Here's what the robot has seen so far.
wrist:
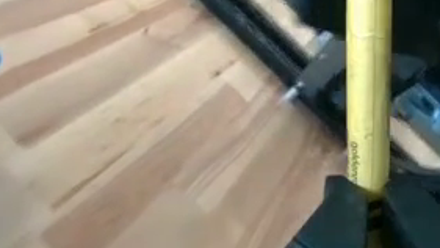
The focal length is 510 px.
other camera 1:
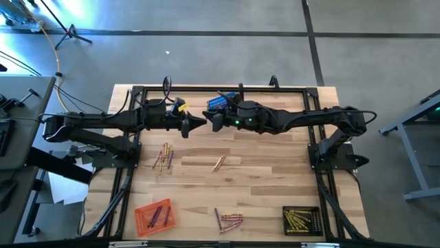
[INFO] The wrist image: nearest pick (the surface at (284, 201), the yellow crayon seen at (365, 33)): The yellow crayon seen at (365, 33).
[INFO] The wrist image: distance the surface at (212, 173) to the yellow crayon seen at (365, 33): 411 millimeters.
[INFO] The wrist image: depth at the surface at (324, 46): 747 millimeters.
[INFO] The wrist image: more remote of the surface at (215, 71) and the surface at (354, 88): The surface at (215, 71).
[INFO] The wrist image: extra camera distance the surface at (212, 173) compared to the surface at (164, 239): 73 millimeters.
